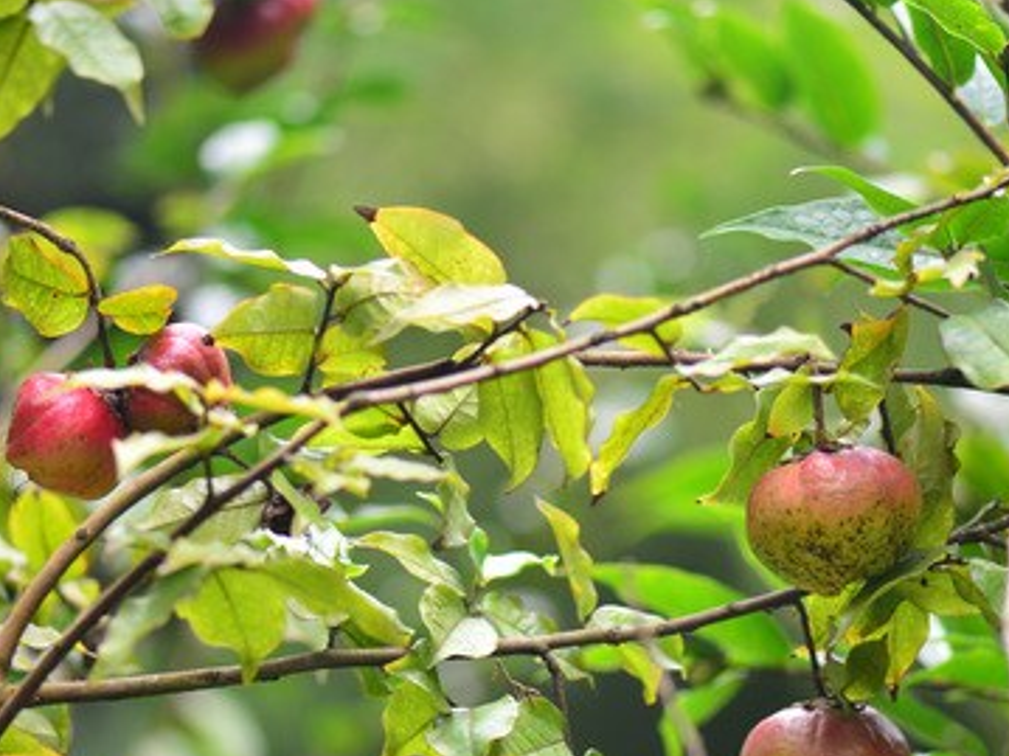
### Where along the depth axis is point column 245, row 569, counting from the camera?
(A) 76.4 centimeters
(B) 199.6 centimeters
(C) 123.5 centimeters
A

### Next, the distance between point column 349, row 355 and the green fruit near column 833, row 515.
(A) 9.0 centimeters
(B) 15.0 centimeters
B

### I'd like the distance from the camera to the branch near column 392, row 656.
(A) 156.0 centimeters
(B) 82.0 centimeters
B

### Depth to point column 43, row 408, please.
(A) 24.6 centimeters
(B) 83.2 centimeters
(C) 45.2 centimeters
B

### Find the distance between point column 43, row 408 and the branch near column 392, row 656.
(A) 4.2 centimeters
(B) 7.3 centimeters
(C) 21.6 centimeters
(D) 12.5 centimeters
D

### I'd like the distance from the camera to the green fruit near column 833, row 515.
(A) 81.3 centimeters
(B) 311.2 centimeters
(C) 609.0 centimeters
(D) 159.0 centimeters
A

